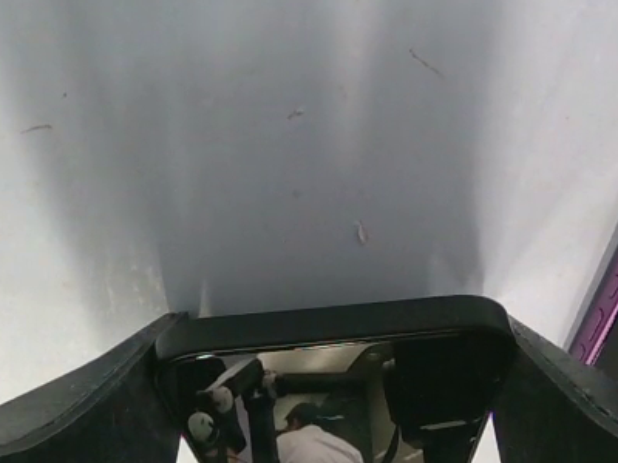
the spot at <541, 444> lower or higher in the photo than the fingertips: lower
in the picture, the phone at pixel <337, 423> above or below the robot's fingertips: below
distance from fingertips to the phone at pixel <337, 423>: 0.024 m
